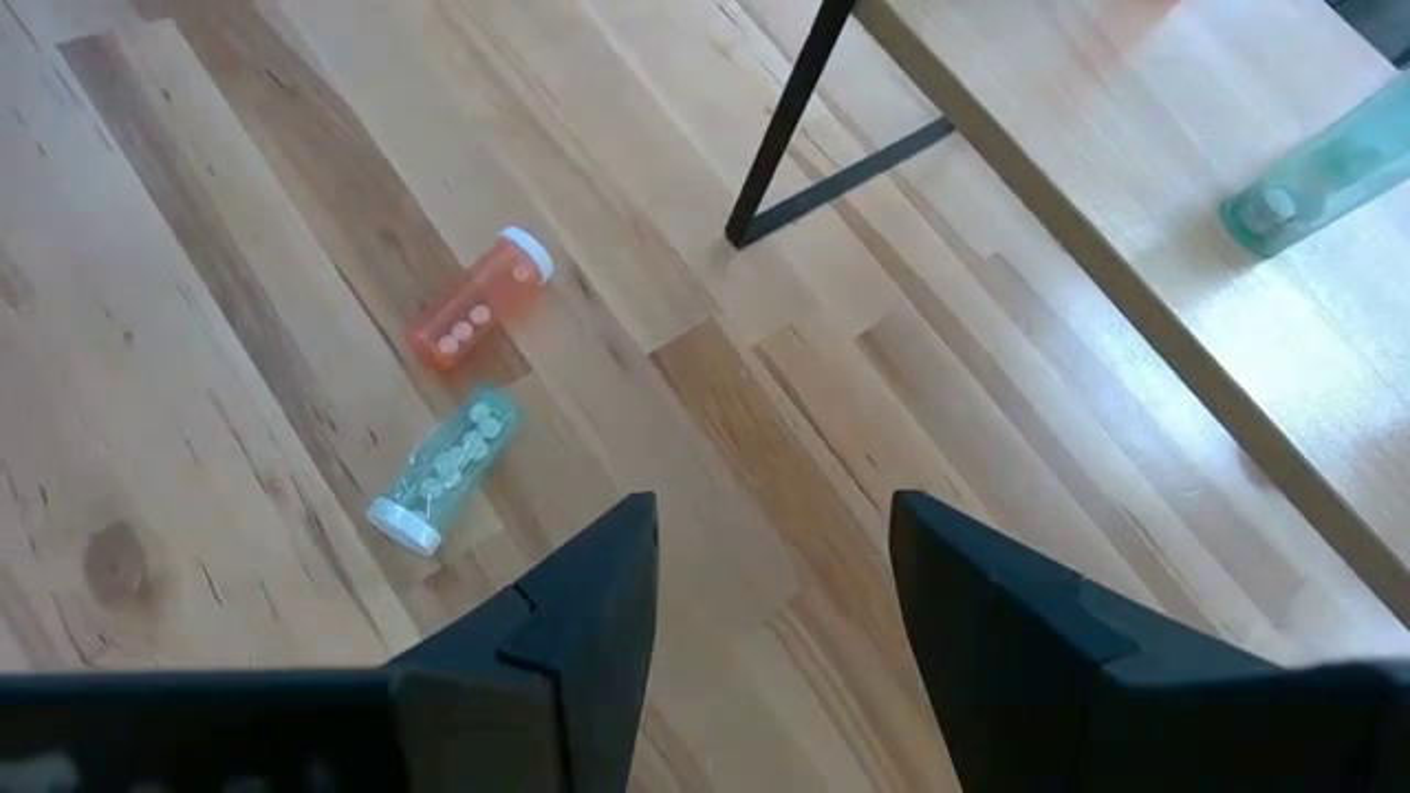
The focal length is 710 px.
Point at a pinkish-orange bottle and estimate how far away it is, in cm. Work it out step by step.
Position in the image: (512, 272)
Endpoints: (422, 358), (537, 243)
Size in the image = √((537 - 422)² + (358 - 243)²) = 163 px
Real size ≈ 6.6 cm
Depth = focal length × real size / size in the image = 710 × 6.6 / 163 = 28.7 cm
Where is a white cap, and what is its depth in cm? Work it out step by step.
Position in the image: (393, 518)
Endpoints: (371, 507), (438, 546)
Size in the image = √((438 - 371)² + (546 - 507)²) = 78 px
Real size ≈ 2.6 cm
Depth = focal length × real size / size in the image = 710 × 2.6 / 78 = 23.7 cm
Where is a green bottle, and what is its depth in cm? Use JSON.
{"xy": [1349, 164], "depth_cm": 21.5}
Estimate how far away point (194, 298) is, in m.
0.27
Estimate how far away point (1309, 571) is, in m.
0.36
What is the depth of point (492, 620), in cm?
6.6
